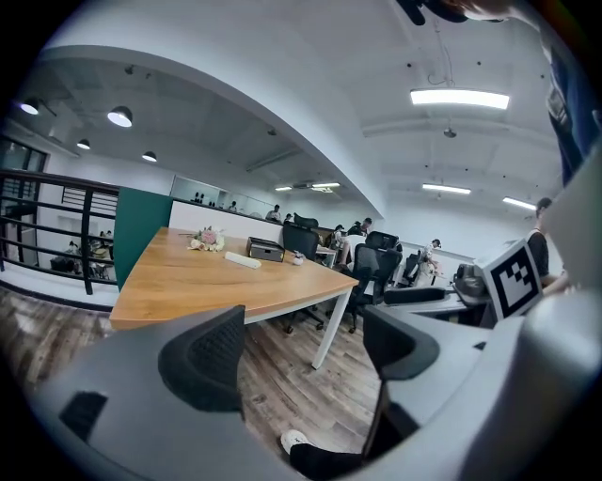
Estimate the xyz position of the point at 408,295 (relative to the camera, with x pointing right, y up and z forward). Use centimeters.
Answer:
(16.8, -8.8, 18.8)

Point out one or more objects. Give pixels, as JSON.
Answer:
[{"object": "shoe", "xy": [293, 440]}]

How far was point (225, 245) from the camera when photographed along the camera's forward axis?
32.99 inches

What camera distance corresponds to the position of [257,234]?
1.387 metres

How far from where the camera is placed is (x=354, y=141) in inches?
96.56

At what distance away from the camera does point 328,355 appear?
3.290 feet

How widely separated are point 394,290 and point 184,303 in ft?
1.355

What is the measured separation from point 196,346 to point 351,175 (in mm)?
2957

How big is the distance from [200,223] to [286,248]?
87.7 cm

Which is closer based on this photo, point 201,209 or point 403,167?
point 201,209

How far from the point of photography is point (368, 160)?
3015mm

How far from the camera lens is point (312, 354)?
0.992 m

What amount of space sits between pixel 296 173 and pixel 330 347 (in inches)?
217.92

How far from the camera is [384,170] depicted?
12.217 ft

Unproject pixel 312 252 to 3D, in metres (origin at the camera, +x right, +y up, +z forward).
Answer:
(0.115, -0.150, 1.773)

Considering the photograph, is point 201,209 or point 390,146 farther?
point 390,146

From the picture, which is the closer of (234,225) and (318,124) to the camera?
(234,225)

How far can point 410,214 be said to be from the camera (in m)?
4.148
